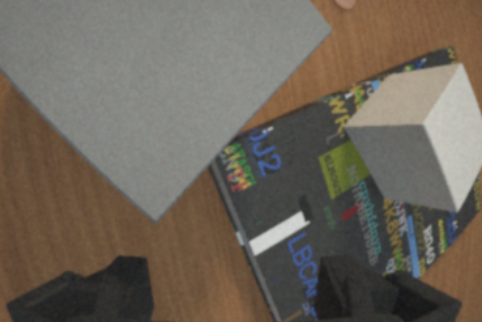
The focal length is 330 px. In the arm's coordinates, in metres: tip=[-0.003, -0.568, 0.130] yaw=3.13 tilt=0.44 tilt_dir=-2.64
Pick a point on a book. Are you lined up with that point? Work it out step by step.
Book: at (325, 199)
Spot straight below the gripper: (190, 240)
Error right in the picture: about 0.072 m
Error up in the picture: about 0.020 m
Picture right, in the arm's axes = (cos(yaw), sin(yaw)) = (cos(3.13), sin(3.13)) = (-1.000, 0.012)
Picture up, in the arm's axes = (-sin(yaw), cos(yaw)) = (-0.012, -1.000)
Move = error right * picture right + error up * picture up = 0.072 * (-1.000, 0.012) + 0.020 * (-0.012, -1.000) = (-0.072, -0.019) m
Goal = tip + move = (-0.003, -0.568) + (-0.072, -0.019) = (-0.075, -0.587) m
Length of the move = sqrt((-0.072)^2 + (-0.019)^2) = 0.074 m
Lined up (within 0.02 m)? 0.074 >= 0.02, so no
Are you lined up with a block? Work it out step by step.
Block: at (422, 136)
Spot straight below the gripper: (190, 240)
Error right in the picture: about 0.088 m
Error up in the picture: about 0.055 m
Picture right, in the arm's axes = (cos(yaw), sin(yaw)) = (cos(3.13), sin(3.13)) = (-1.000, 0.012)
Picture up, in the arm's axes = (-sin(yaw), cos(yaw)) = (-0.012, -1.000)
Move = error right * picture right + error up * picture up = 0.088 * (-1.000, 0.012) + 0.055 * (-0.012, -1.000) = (-0.089, -0.054) m
Goal = tip + move = (-0.003, -0.568) + (-0.089, -0.054) = (-0.092, -0.622) m
Length of the move = sqrt((-0.089)^2 + (-0.054)^2) = 0.104 m
Lined up (within 0.02 m)? 0.104 >= 0.02, so no
